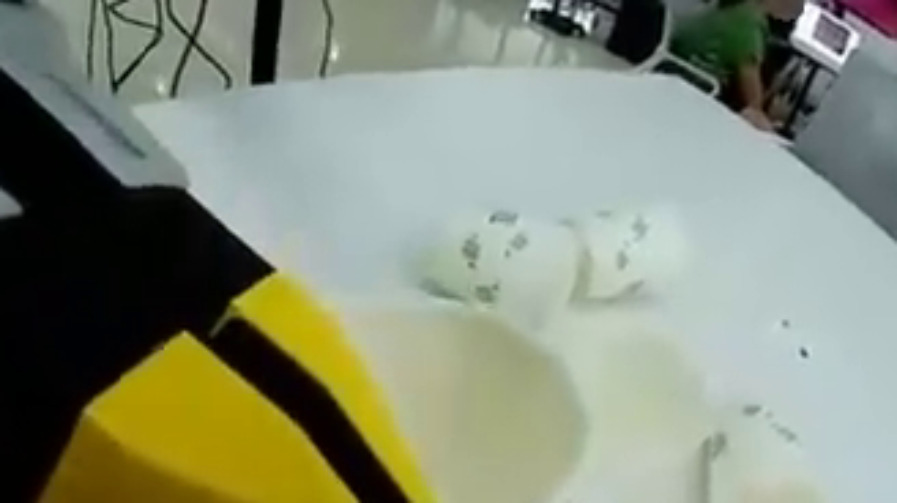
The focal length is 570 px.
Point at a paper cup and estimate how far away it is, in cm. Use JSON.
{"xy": [507, 263], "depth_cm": 30.9}
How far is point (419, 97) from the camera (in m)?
0.585
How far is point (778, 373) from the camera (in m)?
0.368
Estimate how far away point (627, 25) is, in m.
3.057
